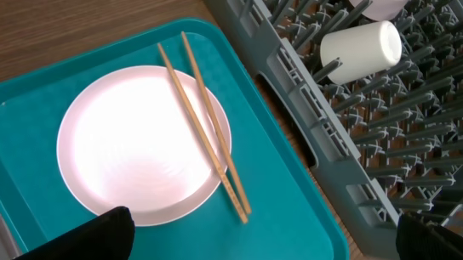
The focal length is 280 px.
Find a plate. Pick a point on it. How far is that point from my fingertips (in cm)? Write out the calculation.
Where the fingertips would meet: pixel (263, 222), depth ≈ 9.5 cm
Plate: pixel (129, 149), depth ≈ 32.1 cm
Forward = object depth − fingertip depth = 32.1 − 9.5 = 22.6 cm
Right of the fingertips ≈ -15.8 cm
Down from the fingertips ≈ -0.4 cm
Total distance = √(forward² + right² + down²) = √(22.6² + (-15.8)² + (-0.4)²) = 27.6 cm
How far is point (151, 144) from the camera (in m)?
0.330
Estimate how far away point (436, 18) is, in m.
0.525
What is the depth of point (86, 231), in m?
0.073
